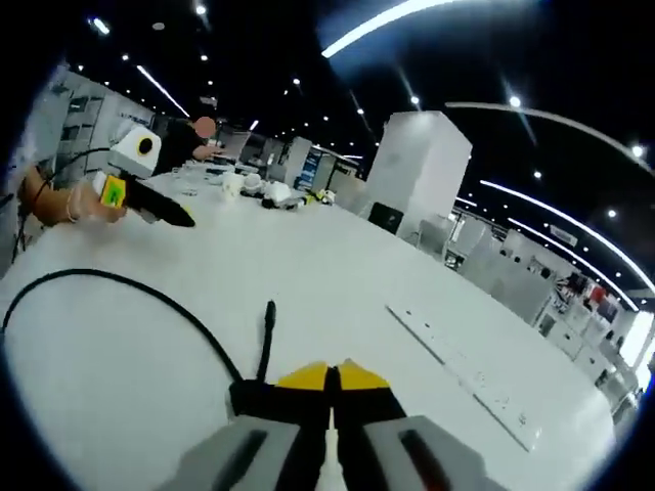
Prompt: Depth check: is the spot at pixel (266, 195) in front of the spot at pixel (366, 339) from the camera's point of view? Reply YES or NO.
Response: NO

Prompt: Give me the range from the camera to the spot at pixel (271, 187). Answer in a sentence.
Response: In camera coordinates, the spot at pixel (271, 187) has a depth of 69 cm.

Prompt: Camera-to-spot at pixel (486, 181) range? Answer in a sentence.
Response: The spot at pixel (486, 181) lies at roughly 394 cm from the camera.

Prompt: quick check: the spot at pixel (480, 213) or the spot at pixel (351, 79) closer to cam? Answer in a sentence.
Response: From the camera's viewpoint, the closer of the spot at pixel (480, 213) and the spot at pixel (351, 79) is the spot at pixel (351, 79).

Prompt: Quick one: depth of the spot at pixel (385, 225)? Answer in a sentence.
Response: From the lens, the spot at pixel (385, 225) is about 265 cm away.

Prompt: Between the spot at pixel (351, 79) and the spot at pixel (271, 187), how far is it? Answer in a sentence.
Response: The spot at pixel (351, 79) lies at a distance from the spot at pixel (271, 187) of about 349 cm.

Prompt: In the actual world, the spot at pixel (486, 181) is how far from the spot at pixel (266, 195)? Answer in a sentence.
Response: From the spot at pixel (486, 181) to the spot at pixel (266, 195) it is 540 cm.

